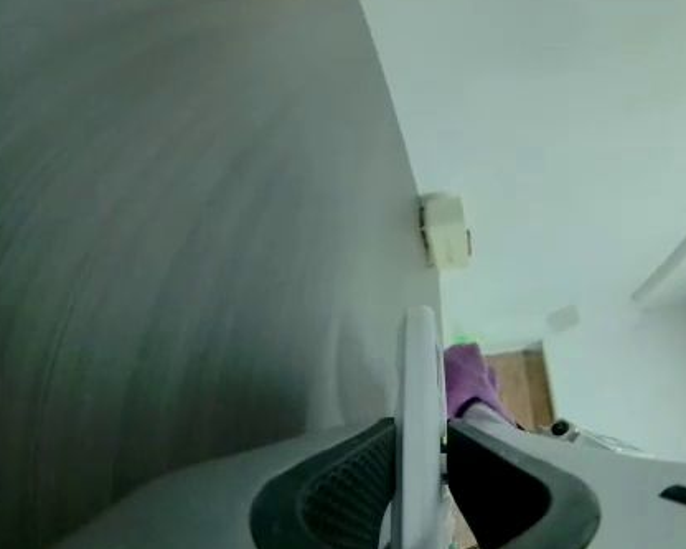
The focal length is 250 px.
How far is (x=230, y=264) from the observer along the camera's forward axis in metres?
0.119

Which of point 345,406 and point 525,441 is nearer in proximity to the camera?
point 525,441

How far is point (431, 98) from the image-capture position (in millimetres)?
516

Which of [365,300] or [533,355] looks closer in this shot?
[365,300]

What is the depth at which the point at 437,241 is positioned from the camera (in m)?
0.700

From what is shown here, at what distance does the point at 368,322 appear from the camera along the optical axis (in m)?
0.264

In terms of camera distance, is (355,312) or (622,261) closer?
(355,312)

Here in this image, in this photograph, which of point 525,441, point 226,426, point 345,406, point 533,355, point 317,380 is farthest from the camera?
point 533,355

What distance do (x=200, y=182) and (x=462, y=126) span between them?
2.175 feet

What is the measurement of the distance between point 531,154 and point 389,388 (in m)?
0.717

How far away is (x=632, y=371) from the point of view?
891 mm

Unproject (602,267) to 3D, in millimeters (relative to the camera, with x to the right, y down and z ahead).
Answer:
(1208, -67, 773)

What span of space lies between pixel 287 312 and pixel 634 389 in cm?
221.7

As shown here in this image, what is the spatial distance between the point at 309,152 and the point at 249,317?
13.4 cm

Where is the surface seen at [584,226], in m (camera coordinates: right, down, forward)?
(0.880, -0.212, 0.648)

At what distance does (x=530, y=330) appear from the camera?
4.563 feet

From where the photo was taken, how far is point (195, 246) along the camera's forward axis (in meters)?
0.104

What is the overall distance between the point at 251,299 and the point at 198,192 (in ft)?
0.181

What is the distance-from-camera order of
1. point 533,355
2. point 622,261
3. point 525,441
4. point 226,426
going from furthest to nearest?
point 533,355
point 622,261
point 226,426
point 525,441

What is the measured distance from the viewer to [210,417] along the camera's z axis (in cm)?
9.3

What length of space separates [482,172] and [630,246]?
2.706ft

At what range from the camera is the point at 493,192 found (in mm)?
676

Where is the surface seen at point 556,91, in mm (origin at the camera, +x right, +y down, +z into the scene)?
(465, -467, 384)
